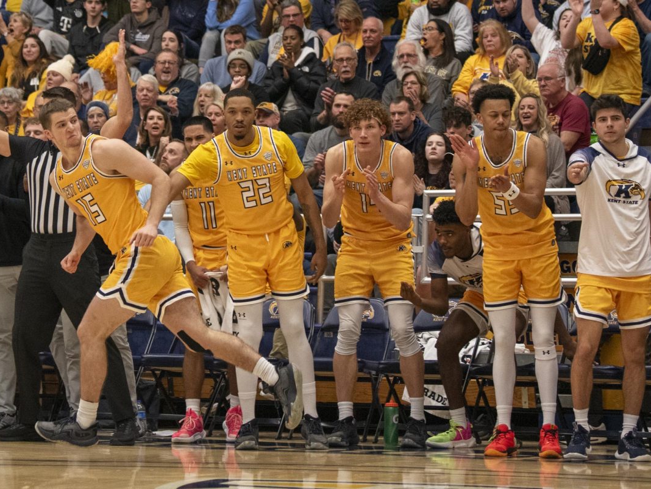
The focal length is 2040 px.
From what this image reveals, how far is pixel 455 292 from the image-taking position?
1787 centimetres

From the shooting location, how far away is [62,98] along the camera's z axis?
1370 cm

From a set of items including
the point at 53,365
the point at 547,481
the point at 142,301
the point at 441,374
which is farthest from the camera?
the point at 53,365

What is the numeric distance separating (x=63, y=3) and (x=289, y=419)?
57.5 ft

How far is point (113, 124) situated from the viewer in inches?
577

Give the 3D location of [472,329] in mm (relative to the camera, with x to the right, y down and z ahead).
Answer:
(1061, 611, 14733)

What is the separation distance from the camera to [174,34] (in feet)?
81.1

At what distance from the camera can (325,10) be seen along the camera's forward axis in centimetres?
2556

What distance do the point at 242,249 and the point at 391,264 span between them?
1145 millimetres

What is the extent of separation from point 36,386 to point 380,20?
9910mm

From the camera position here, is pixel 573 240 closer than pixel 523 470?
No

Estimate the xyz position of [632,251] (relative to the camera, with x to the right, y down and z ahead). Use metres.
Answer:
(1.99, 0.05, 13.28)

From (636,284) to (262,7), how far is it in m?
14.3

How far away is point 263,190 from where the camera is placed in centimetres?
1436

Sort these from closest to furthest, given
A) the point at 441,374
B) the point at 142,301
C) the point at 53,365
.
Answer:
the point at 142,301, the point at 441,374, the point at 53,365

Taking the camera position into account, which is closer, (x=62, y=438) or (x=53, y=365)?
(x=62, y=438)

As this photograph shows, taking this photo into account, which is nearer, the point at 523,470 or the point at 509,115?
the point at 523,470

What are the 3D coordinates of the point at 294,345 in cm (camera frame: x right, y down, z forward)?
(-22, 71, 1431)

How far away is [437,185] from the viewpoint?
59.9ft

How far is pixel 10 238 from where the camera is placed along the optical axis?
16.1 m

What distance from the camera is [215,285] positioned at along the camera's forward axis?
15698 millimetres

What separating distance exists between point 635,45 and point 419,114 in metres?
2.15

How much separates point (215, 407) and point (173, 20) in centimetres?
1147
